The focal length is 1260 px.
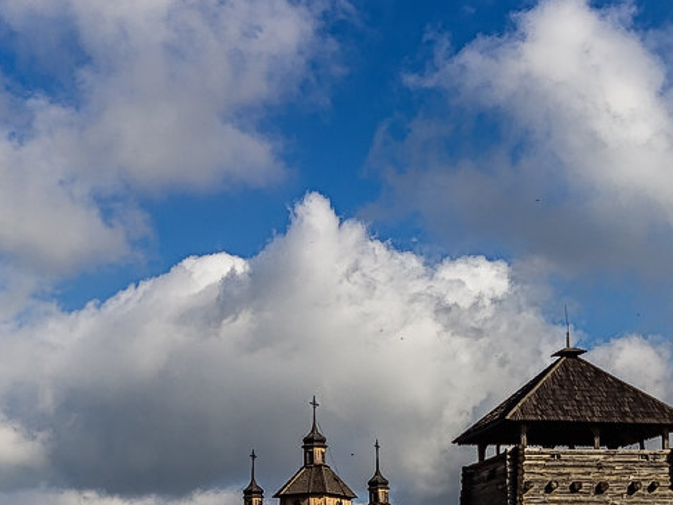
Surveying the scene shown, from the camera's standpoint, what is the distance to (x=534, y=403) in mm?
34101

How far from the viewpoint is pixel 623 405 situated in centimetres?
3432

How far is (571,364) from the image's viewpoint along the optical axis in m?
36.0

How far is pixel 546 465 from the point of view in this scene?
33061 mm

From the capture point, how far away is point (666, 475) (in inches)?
1311

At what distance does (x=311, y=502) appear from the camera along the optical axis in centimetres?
5860

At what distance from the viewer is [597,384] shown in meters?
35.1

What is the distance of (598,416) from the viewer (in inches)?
1330
